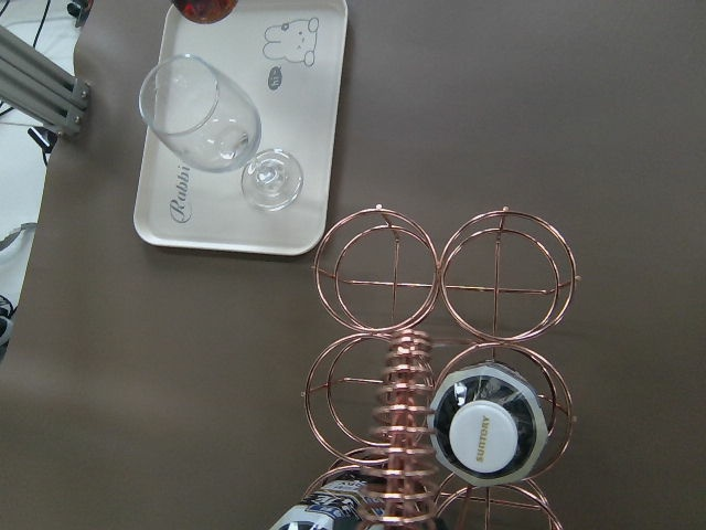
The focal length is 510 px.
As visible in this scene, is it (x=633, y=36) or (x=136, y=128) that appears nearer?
(x=633, y=36)

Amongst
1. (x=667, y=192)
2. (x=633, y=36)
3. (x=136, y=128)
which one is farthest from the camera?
(x=136, y=128)

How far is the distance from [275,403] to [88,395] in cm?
21.3

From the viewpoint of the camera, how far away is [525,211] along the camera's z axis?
50.4cm

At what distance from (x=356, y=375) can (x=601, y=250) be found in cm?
26.2

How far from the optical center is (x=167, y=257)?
1.869ft

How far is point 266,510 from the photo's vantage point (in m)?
0.501

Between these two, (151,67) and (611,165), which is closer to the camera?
(611,165)

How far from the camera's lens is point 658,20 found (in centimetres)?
51.0

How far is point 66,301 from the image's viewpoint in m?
0.585

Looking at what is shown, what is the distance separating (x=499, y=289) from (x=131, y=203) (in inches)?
16.47

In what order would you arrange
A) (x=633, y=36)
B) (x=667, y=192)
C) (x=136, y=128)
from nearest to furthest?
(x=667, y=192), (x=633, y=36), (x=136, y=128)

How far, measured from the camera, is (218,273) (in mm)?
554

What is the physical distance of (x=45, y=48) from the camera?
76.9cm

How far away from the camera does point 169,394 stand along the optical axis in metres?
0.541

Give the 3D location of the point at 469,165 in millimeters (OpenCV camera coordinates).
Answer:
(118, -105, 522)

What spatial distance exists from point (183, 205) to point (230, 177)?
6.2 centimetres

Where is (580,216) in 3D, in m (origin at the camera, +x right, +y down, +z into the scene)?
(0.218, -0.049, 0.492)

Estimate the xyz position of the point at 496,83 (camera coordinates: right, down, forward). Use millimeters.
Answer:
(149, -191, 532)

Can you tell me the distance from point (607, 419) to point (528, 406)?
8.66 inches

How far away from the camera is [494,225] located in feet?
1.662

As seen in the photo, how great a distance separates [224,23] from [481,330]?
0.463m
